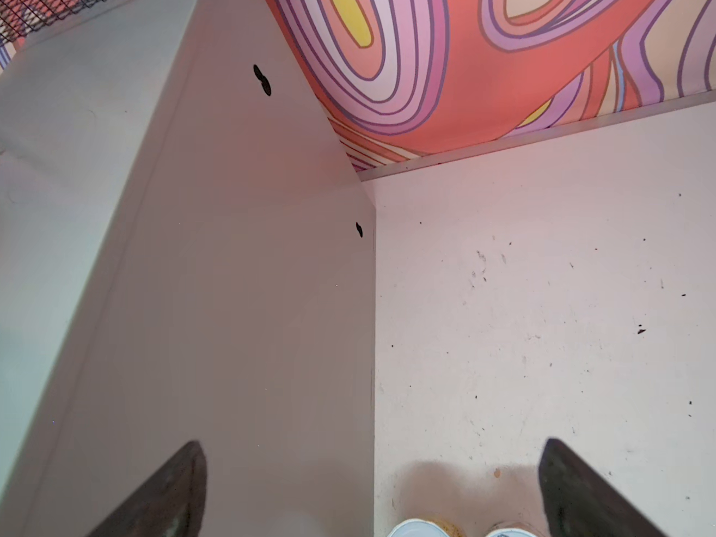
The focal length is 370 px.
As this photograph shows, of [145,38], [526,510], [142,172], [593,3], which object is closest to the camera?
[142,172]

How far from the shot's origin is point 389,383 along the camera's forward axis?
1.446 feet

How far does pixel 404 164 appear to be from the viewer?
58.8 centimetres

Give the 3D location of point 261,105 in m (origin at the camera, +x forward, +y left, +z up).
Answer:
(0.275, 0.073, 0.116)

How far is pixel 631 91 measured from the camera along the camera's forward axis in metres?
0.471

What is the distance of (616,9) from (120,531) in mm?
560

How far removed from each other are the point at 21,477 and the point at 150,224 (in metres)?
0.096

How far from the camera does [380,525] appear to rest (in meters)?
0.386

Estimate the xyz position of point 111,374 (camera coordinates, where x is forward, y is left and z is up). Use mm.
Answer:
(148, 96, -39)

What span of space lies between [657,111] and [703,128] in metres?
0.058

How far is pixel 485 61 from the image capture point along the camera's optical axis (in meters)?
0.451

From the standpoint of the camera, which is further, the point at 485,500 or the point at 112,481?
the point at 485,500

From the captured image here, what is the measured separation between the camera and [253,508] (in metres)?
0.216

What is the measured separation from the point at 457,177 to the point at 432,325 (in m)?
0.211

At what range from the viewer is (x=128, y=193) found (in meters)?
0.163

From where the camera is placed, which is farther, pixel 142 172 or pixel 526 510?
pixel 526 510

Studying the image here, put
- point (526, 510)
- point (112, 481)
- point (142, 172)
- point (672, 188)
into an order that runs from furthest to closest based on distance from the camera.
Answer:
point (672, 188) → point (526, 510) → point (142, 172) → point (112, 481)

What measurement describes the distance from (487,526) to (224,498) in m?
0.274

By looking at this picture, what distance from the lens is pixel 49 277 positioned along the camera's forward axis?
0.503ft

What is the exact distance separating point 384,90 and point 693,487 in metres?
0.510

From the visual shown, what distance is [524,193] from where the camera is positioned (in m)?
0.478

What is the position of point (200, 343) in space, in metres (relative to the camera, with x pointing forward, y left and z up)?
(0.192, 0.081, -0.036)

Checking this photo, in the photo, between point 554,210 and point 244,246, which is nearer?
point 244,246
